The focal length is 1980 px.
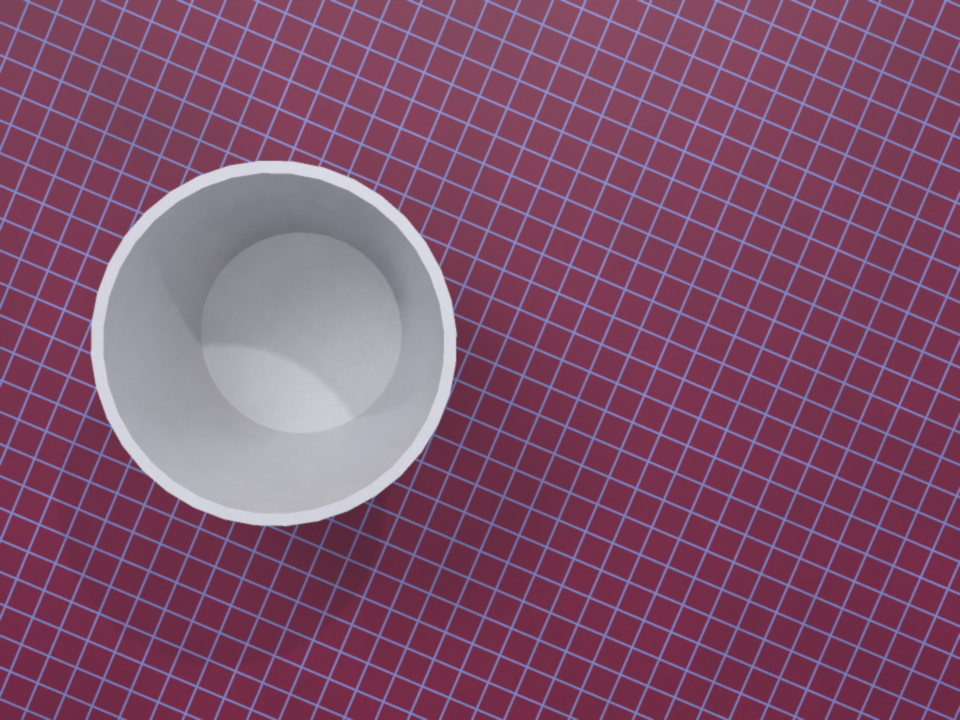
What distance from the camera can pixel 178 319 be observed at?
0.54 metres

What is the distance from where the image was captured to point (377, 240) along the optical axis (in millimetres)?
522

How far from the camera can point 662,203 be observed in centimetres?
56.2

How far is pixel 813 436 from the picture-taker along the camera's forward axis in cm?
56.5

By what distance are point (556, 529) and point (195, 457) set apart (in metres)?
0.11

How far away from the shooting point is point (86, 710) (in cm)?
56.9

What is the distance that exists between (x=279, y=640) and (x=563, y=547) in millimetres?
86

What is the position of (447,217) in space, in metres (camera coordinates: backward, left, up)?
(-0.562, 0.009, 0.041)

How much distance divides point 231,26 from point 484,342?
0.12 metres

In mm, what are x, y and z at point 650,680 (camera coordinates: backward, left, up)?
(-569, -49, -92)

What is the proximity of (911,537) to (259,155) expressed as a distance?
0.22 meters

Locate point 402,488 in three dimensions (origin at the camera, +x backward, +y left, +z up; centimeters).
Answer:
(-56.6, 2.2, -3.7)

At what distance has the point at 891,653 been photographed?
0.57m

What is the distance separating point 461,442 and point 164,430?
0.313ft

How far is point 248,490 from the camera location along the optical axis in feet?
1.65

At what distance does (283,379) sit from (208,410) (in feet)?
0.09

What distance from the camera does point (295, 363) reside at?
560mm

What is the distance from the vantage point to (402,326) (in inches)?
21.95

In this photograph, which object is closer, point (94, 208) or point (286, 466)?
point (286, 466)
